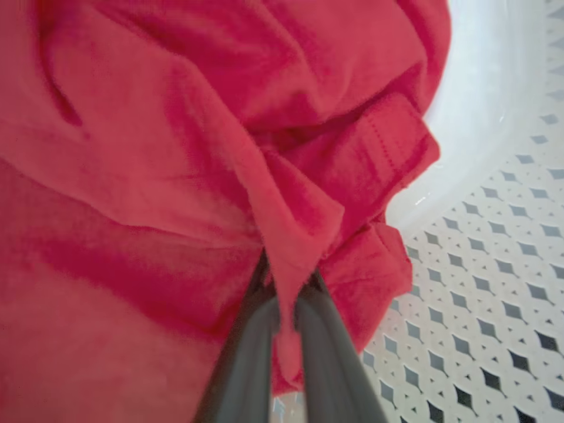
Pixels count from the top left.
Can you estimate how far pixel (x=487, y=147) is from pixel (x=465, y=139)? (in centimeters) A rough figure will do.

1 cm

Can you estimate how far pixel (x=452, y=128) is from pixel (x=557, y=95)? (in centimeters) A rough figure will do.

4 cm

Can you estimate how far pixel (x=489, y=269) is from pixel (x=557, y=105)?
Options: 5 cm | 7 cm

7 cm

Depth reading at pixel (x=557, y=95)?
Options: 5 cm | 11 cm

11 cm

